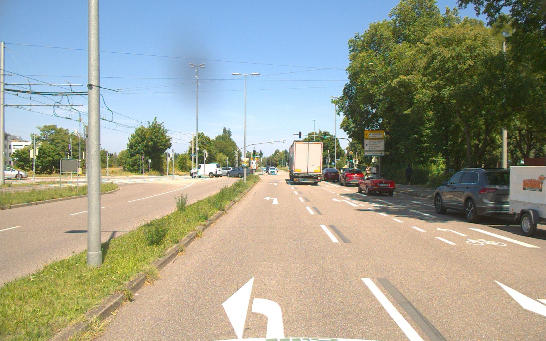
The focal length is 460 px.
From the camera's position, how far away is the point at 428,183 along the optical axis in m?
36.4

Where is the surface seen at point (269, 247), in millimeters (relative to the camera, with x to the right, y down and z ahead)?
(-160, 1467, 8853)

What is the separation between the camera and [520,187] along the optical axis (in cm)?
1222

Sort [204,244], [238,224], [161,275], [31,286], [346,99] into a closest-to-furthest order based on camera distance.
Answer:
1. [31,286]
2. [161,275]
3. [204,244]
4. [238,224]
5. [346,99]

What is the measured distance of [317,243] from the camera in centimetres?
940

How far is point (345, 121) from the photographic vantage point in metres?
55.0

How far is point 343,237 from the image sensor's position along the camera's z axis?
10.3m

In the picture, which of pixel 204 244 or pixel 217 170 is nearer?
pixel 204 244

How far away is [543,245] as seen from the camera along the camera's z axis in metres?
9.88

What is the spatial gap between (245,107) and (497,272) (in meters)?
31.9

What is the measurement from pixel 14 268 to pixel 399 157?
44798 mm

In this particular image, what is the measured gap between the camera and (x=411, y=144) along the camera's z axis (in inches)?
1682

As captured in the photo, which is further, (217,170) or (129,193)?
(217,170)

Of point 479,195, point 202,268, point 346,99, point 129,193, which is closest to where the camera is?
point 202,268

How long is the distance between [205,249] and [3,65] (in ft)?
108

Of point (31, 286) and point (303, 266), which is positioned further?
point (303, 266)

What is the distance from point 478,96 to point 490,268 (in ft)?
83.5

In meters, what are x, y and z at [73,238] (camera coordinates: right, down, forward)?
(-4.40, 1.46, 9.90)

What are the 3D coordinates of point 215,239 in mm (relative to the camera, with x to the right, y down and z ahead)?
(-1308, 1456, 9762)

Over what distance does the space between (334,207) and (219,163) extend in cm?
4959

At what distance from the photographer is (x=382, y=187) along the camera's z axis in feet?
89.4

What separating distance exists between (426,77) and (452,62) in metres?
1.89

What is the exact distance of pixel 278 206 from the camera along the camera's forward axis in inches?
722
